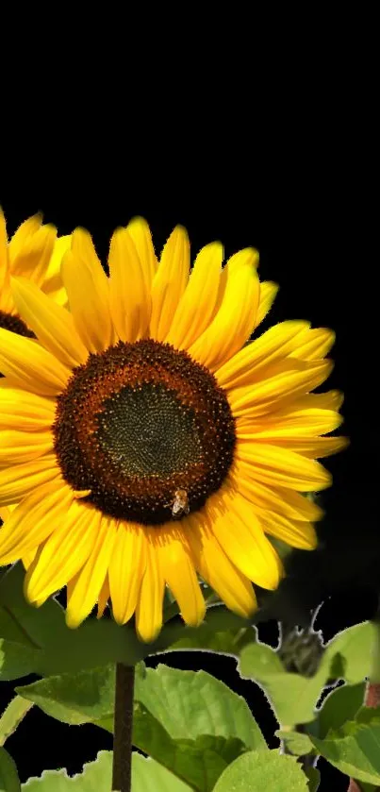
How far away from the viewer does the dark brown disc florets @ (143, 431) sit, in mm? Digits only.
940
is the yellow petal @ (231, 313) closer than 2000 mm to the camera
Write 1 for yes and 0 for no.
1
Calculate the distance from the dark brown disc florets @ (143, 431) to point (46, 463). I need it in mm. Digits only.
48
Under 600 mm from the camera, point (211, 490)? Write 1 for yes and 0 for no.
0
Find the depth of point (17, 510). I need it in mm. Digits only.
924
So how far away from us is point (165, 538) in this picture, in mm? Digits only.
947
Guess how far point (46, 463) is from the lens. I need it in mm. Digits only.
936
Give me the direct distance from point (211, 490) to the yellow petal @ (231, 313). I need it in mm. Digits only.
86
